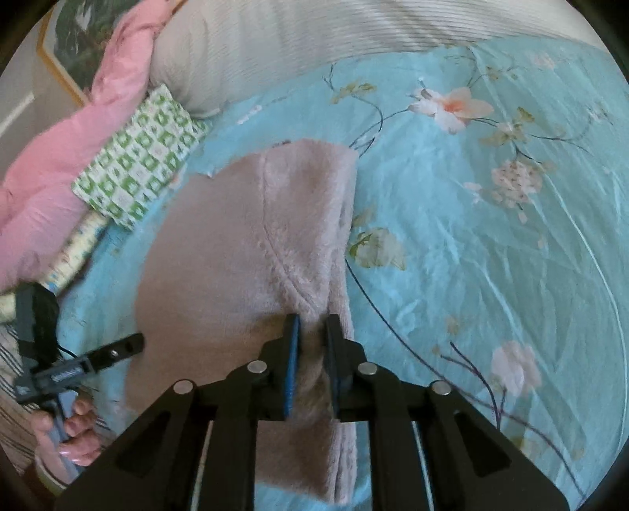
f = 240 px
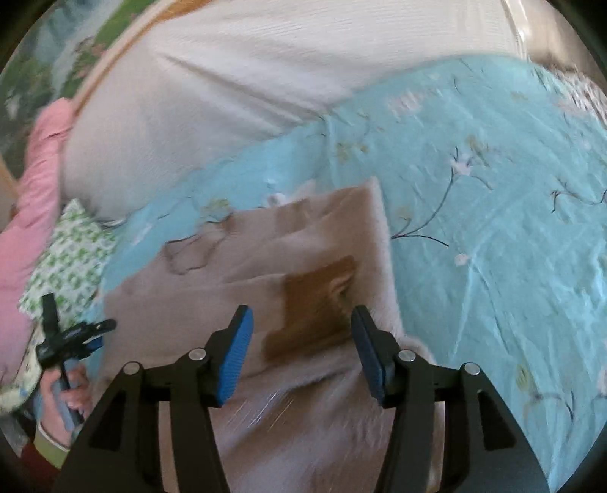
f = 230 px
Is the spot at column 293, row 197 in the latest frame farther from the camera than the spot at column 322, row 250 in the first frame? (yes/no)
Yes

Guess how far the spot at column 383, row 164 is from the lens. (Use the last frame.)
Approximately 28.4 centimetres

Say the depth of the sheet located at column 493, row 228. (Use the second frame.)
Approximately 16.7 centimetres

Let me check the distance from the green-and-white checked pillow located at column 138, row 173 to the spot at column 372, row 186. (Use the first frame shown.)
Approximately 51.4 centimetres

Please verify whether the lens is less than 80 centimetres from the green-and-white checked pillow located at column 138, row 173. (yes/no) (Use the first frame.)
Yes

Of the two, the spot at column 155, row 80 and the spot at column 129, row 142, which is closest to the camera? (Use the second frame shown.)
The spot at column 155, row 80

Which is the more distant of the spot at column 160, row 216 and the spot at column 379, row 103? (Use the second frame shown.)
The spot at column 160, row 216

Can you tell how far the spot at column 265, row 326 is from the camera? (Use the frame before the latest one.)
Approximately 12.2 centimetres

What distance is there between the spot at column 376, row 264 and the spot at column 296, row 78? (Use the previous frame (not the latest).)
Approximately 46.1 centimetres

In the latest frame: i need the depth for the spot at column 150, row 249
Approximately 40.6 centimetres

